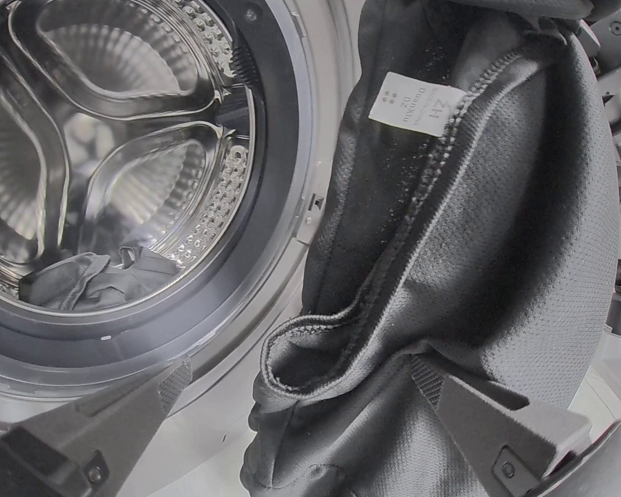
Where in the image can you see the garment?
(458, 256)

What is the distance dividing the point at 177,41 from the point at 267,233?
40.6cm

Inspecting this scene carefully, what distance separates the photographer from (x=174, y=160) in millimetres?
385

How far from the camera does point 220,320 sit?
206 mm

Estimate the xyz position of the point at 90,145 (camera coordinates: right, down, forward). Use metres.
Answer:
(-0.314, -0.147, 0.233)

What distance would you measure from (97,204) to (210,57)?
0.32 m

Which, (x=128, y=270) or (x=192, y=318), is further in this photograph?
(x=128, y=270)

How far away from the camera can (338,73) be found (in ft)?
0.67

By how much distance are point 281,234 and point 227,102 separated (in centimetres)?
31.5

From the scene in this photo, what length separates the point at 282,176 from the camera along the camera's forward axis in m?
0.22

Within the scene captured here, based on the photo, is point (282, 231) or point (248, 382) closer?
point (282, 231)

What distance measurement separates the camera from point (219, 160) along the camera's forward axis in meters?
0.42

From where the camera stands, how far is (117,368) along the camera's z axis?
0.443 feet

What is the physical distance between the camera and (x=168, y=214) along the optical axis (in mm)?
416

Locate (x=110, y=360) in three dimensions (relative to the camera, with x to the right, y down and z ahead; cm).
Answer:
(-15.6, 9.1, 13.5)

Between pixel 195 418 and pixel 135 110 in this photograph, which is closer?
pixel 195 418

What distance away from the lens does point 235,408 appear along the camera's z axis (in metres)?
0.30

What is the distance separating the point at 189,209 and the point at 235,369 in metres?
0.33

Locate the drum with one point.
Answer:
(88,131)
